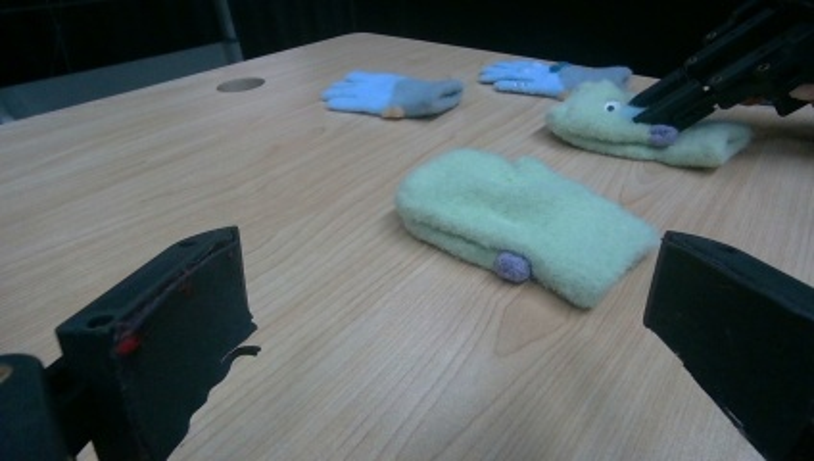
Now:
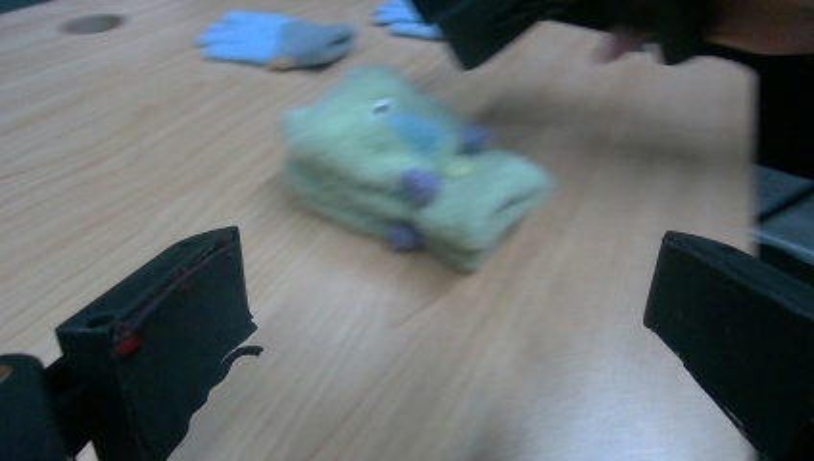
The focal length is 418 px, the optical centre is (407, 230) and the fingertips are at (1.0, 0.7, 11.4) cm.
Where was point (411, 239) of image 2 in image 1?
[520, 271]
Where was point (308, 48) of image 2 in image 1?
[418, 101]
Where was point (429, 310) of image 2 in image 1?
[542, 343]
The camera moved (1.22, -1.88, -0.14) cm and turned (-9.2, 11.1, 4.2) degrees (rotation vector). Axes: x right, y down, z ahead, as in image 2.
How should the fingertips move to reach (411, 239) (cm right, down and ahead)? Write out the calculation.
In image 1: (520, 271)
Lens distortion: small
With the camera's turn undone = (520, 271) rotated by (9.2, -11.1, -4.2) degrees = (436, 198)
Shift in y = 198 − 239 = -41 px
Pixels from centre = 198 − 230 = -32 px
Depth = (focal length × move down − pixels from centre × move ahead) / shift = (418 × (-1.88) − (-32) × (-0.14)) / (-41) = (-785.84 − 4.48) / (-41) = -790.32 / (-41) = 19.3 cm
Right of the camera = (x − centre x) × depth / focal length = (411 − 407) × 19.3 / 418 = 0.2 cm
Down from the camera = (y − centre y) × depth / focal length = (239 − 230) × 19.3 / 418 = 0.4 cm
Offset = (right, down, depth) − fingertips = (0.2, 0.4, 19.3) − (1.0, 0.7, 11.4) = (-0.8, -0.3, 7.9) cm
Between the fingers? no
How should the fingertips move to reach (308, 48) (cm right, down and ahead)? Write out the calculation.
In image 1: (418, 101)
Lens distortion: small
With the camera's turn undone = (418, 101) rotated by (9.2, -11.1, -4.2) degrees = (321, 22)
Shift in y = 22 − 48 = -26 px
Pixels from centre = 22 − 230 = -208 px
Depth = (focal length × move down − pixels from centre × move ahead) / shift = (418 × (-1.88) − (-208) × (-0.14)) / (-26) = (-785.84 − 29.12) / (-26) = -814.96 / (-26) = 31.3 cm
Right of the camera = (x − centre x) × depth / focal length = (308 − 407) × 31.3 / 418 = -7.4 cm
Down from the camera = (y − centre y) × depth / focal length = (48 − 230) × 31.3 / 418 = -13.6 cm
Offset = (right, down, depth) − fingertips = (-7.4, -13.6, 31.3) − (1.0, 0.7, 11.4) = (-8.4, -14.3, 19.9) cm
Between the fingers? no
